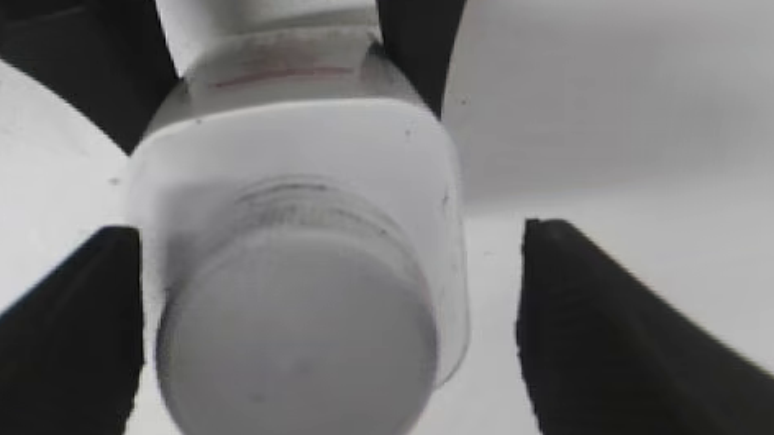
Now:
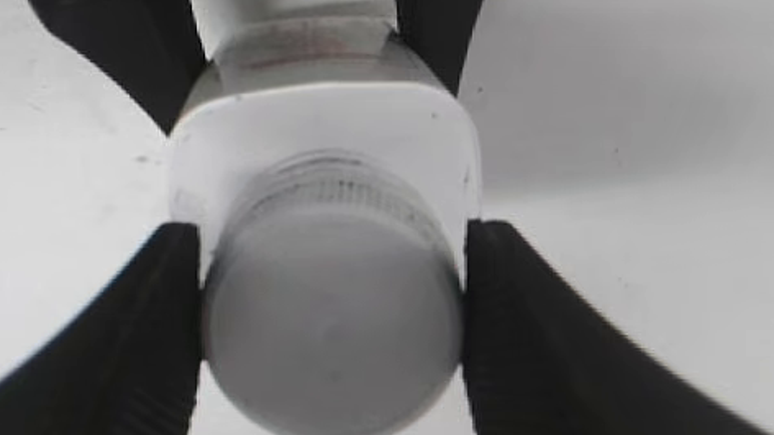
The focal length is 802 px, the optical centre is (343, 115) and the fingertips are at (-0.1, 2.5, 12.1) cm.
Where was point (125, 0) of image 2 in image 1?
[76, 20]
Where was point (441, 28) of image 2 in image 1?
[421, 38]
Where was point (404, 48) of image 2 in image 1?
[383, 60]
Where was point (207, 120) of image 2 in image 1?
[165, 146]
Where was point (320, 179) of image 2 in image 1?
[282, 207]
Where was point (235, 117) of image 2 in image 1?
[194, 142]
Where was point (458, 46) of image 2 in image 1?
[440, 57]
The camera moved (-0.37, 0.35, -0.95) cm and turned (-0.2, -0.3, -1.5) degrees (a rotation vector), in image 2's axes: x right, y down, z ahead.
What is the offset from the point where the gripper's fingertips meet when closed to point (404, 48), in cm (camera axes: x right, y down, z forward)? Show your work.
Same point in image 1: (383, 60)
Lens distortion: small
Corrected for the turn = (383, 60) rotated by (0.2, 0.3, 1.5) degrees = (389, 58)
Shift in x = 389 - 404 = -15 px
Pixels from centre = 389 - 343 = 46 px
Depth = (focal length * move right - pixels from centre * move ahead) / shift = (802 * (-0.37) - 46 * (-0.95)) / (-15) = (-296.74 - (-43.7)) / (-15) = -253.04 / (-15) = 16.9 cm
Right of the camera = (x - centre x) * depth / focal length = (404 - 343) * 16.9 / 802 = 1.3 cm
Down from the camera = (y - centre y) * depth / focal length = (48 - 115) * 16.9 / 802 = -1.4 cm
From the fingertips = (right, down, depth) - fingertips = (1.3, -1.4, 16.9) - (-0.1, 2.5, 12.1) = (1.4, -3.9, 4.8) cm
Would closing now pinch that exact spot? no
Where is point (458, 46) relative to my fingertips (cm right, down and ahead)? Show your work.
Same point in image 1: (440, 57)
Lens distortion: small
Corrected for the turn = (440, 57) rotated by (0.2, 0.3, 1.5) degrees = (446, 57)
Shift in x = 446 - 458 = -12 px
Pixels from centre = 446 - 343 = 103 px
Depth = (focal length * move right - pixels from centre * move ahead) / shift = (802 * (-0.37) - 103 * (-0.95)) / (-12) = (-296.74 - (-97.85)) / (-12) = -198.89 / (-12) = 16.6 cm
Right of the camera = (x - centre x) * depth / focal length = (458 - 343) * 16.6 / 802 = 2.4 cm
Down from the camera = (y - centre y) * depth / focal length = (46 - 115) * 16.6 / 802 = -1.4 cm
From the fingertips = (right, down, depth) - fingertips = (2.4, -1.4, 16.6) - (-0.1, 2.5, 12.1) = (2.5, -3.9, 4.5) cm
Would closing now pinch that exact spot? no
